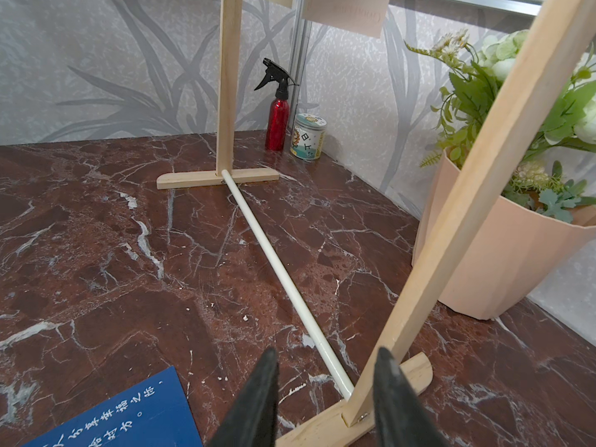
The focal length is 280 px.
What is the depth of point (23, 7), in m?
0.458
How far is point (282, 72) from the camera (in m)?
0.638
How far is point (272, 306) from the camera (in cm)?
34.8
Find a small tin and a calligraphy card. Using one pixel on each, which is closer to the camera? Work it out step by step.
Small tin: pixel (309, 125), depth ≈ 67.3 cm
Calligraphy card: pixel (145, 418), depth ≈ 23.2 cm
Comparison: 23.2 < 67.3
Closer: calligraphy card
